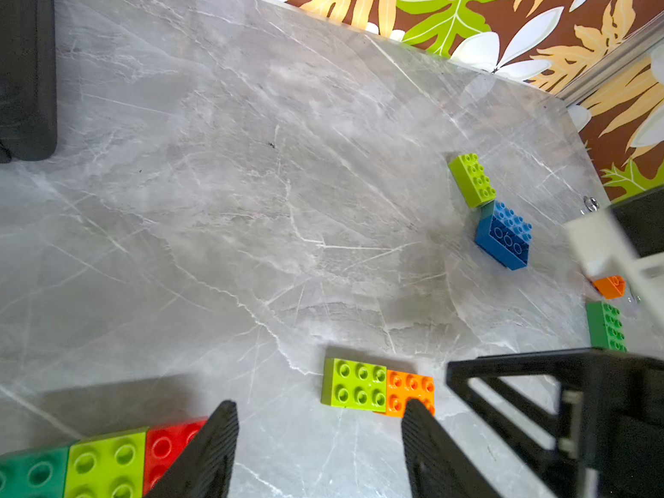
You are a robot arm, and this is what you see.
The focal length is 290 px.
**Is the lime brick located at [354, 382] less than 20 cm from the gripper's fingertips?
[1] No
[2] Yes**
2

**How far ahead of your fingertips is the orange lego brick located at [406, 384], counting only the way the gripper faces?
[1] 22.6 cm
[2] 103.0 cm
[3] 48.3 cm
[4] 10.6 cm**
4

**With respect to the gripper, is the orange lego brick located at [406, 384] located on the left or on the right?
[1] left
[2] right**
2

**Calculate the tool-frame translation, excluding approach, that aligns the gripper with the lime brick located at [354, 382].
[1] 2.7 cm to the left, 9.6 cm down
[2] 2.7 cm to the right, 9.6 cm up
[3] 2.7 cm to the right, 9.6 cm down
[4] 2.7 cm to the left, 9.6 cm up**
3

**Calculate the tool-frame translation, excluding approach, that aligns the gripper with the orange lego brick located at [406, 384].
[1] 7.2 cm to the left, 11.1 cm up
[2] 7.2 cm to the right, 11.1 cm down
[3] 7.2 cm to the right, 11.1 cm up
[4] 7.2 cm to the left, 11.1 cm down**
2

